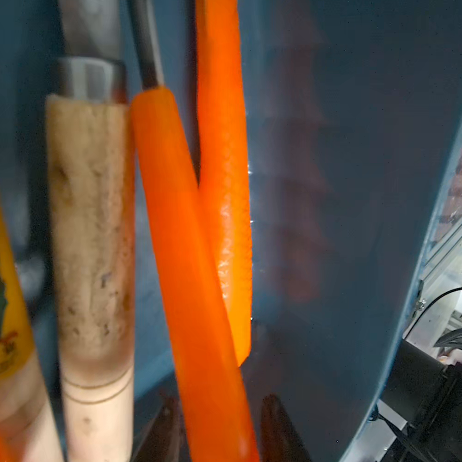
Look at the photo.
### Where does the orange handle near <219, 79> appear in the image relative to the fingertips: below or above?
Above.

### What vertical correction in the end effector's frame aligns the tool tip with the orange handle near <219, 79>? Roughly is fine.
Up by 84mm.

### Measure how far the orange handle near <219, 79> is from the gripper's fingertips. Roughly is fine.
97mm.

